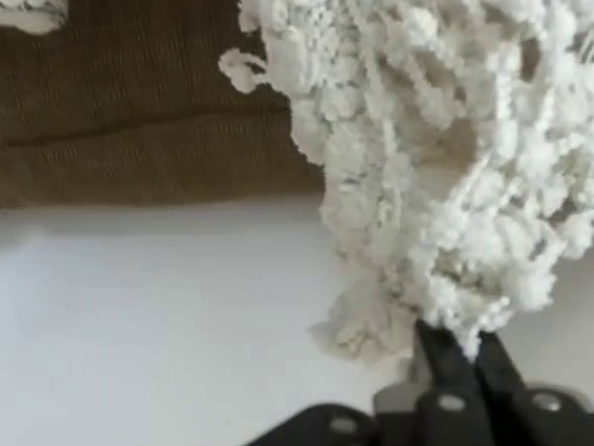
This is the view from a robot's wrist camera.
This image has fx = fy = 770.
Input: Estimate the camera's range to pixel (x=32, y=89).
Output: 21.4 inches
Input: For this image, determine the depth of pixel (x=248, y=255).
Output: 27.5 inches
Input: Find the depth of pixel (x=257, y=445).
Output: 4.4 inches
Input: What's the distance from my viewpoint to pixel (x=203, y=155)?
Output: 22.7 inches
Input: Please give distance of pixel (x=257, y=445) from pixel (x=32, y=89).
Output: 19.0 inches
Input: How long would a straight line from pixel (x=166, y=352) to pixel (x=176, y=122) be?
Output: 8.3 inches
